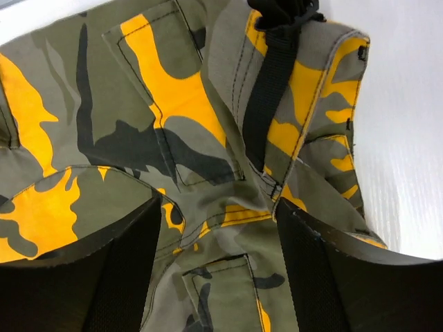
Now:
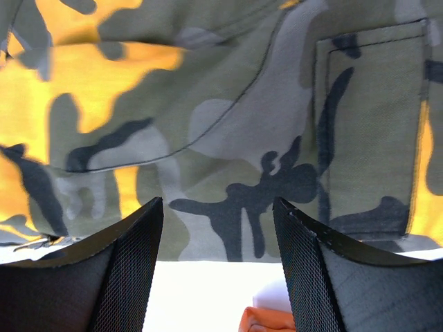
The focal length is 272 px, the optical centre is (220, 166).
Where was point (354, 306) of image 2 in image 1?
on the gripper
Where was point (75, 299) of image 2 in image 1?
on the gripper
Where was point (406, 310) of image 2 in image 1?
on the gripper
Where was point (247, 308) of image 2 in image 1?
out of view
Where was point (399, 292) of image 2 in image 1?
on the gripper
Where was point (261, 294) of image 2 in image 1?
out of view
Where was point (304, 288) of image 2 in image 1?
on the gripper
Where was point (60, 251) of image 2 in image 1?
on the gripper
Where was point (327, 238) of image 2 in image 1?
on the gripper
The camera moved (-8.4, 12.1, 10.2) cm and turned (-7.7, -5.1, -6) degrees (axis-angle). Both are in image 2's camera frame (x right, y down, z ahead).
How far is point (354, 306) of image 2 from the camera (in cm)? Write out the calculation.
In image 1: it moves with the camera, so can't triangulate
Estimated depth: about 6.1 cm
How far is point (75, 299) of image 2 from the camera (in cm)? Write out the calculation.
In image 1: it moves with the camera, so can't triangulate
Estimated depth: about 6.1 cm
